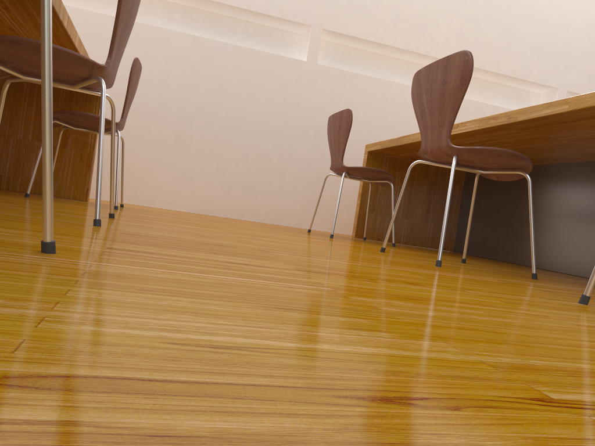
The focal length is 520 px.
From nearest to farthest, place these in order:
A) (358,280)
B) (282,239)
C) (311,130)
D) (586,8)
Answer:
(358,280) → (282,239) → (311,130) → (586,8)

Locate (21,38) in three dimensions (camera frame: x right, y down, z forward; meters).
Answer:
(-0.62, -0.41, 1.15)

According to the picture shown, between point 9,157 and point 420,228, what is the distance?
8.00ft

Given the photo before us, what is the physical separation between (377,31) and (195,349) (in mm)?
3917

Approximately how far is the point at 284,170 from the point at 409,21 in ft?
4.96

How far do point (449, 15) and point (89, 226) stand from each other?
12.1 feet

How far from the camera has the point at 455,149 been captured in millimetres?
1685

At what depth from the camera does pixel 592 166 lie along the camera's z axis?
247 centimetres

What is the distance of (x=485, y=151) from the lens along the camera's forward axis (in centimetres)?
165

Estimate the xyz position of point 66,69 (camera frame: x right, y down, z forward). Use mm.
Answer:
(-553, -368, 1233)

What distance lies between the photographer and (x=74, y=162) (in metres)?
2.66

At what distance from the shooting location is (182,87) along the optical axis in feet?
11.6

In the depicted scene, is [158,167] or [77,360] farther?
[158,167]

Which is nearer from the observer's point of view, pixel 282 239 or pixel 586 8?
pixel 282 239

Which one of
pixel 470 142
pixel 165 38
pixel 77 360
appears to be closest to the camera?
pixel 77 360

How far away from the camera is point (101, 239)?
92 cm

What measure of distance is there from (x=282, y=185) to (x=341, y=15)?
1.33 metres

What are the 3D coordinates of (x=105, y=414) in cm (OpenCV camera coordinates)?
(-8, 8, 22)

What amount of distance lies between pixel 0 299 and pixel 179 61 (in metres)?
3.39

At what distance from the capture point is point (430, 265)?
1617 millimetres

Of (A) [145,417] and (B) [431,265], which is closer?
(A) [145,417]

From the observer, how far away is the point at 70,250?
2.35 ft

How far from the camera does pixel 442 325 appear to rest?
0.55 m
